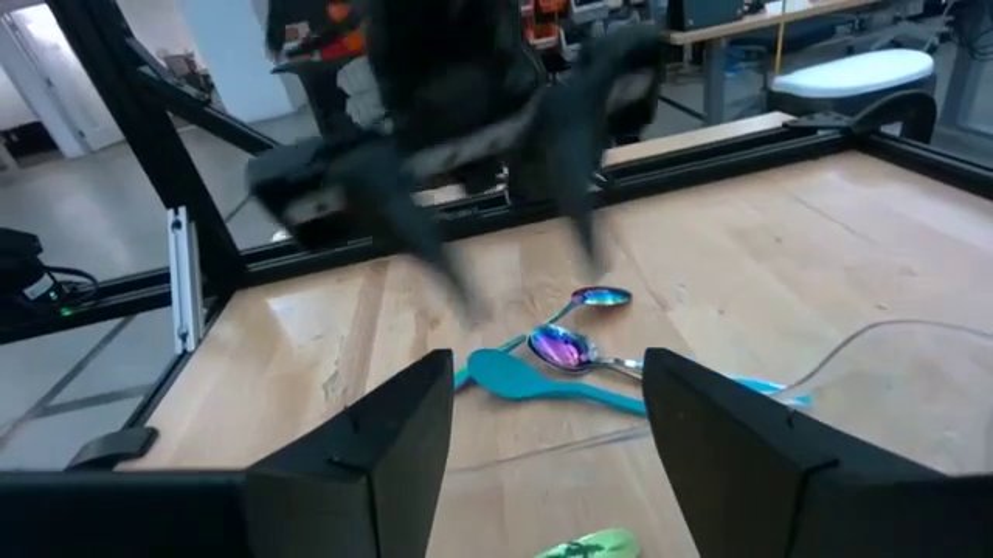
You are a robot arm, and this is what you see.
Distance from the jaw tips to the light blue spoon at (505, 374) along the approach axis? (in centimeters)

The light blue spoon at (505, 374) is 20.9 centimeters ahead.

